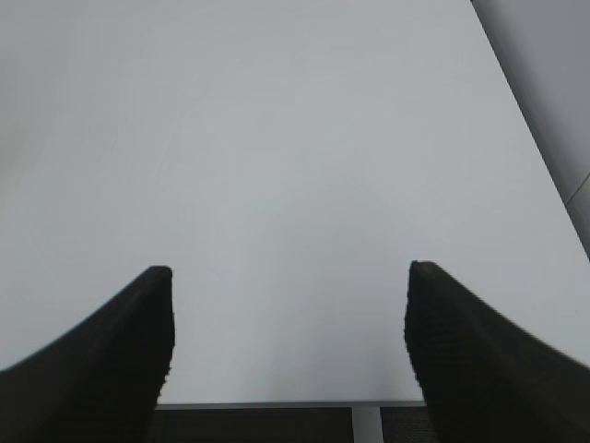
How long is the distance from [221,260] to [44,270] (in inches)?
5.87

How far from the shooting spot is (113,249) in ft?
1.307

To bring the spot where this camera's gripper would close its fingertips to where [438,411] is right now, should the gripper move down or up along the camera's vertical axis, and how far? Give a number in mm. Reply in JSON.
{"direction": "down", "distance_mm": 21}

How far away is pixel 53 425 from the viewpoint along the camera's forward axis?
0.062 meters

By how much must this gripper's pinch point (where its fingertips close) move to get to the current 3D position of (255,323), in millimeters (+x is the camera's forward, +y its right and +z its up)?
(238, -32, -69)

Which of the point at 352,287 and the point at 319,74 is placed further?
the point at 319,74

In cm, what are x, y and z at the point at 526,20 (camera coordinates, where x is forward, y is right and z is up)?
(55.6, 28.0, 22.4)

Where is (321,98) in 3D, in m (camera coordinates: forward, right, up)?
(0.515, 0.027, 0.121)

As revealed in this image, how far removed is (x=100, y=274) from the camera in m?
0.384

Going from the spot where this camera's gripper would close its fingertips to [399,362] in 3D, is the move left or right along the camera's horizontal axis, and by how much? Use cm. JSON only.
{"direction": "right", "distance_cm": 7.8}

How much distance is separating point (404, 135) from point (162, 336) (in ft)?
1.351

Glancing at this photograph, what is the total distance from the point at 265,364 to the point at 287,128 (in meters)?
0.249

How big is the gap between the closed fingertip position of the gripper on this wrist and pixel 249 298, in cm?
25.8

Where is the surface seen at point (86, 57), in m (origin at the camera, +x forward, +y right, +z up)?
(0.559, -0.258, 0.180)

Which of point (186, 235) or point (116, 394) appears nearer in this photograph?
point (116, 394)

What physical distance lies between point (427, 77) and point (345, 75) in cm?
9.6

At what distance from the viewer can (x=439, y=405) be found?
0.331 feet

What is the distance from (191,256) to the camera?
39.4 cm

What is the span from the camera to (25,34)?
0.592 metres

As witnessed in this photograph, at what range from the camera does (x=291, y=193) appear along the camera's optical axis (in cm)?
43.4

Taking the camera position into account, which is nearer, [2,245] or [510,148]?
[2,245]

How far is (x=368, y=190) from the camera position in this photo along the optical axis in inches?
17.19

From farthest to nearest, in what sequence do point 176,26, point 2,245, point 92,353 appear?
point 176,26 > point 2,245 > point 92,353

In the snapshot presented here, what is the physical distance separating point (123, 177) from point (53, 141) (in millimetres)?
99

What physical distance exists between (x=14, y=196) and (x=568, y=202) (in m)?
0.553

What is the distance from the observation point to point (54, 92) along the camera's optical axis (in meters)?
0.523

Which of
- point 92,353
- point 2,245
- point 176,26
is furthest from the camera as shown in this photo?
point 176,26
